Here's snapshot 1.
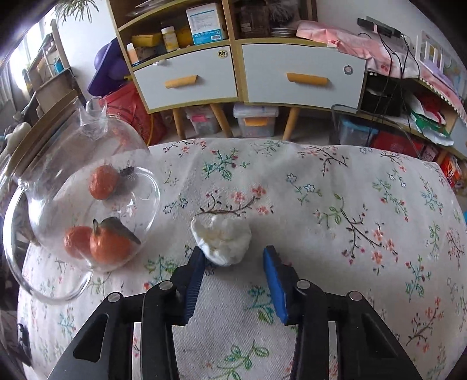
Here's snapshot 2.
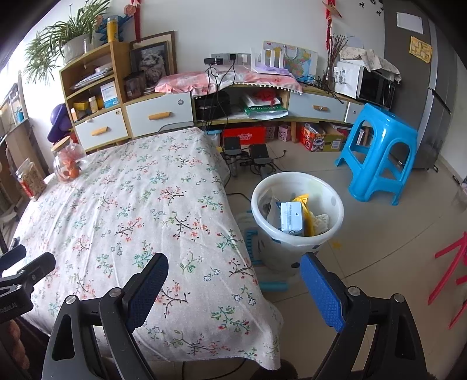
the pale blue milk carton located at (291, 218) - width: 3.8 centimeters
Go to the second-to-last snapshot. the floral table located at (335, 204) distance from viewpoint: 13.3 centimeters
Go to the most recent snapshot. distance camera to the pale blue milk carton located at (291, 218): 28.3 centimeters
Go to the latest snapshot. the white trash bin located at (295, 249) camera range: 30.3 centimeters
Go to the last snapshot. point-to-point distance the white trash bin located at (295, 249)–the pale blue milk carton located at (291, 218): 6.3 centimeters
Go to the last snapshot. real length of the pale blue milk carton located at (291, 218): 5.5 centimeters
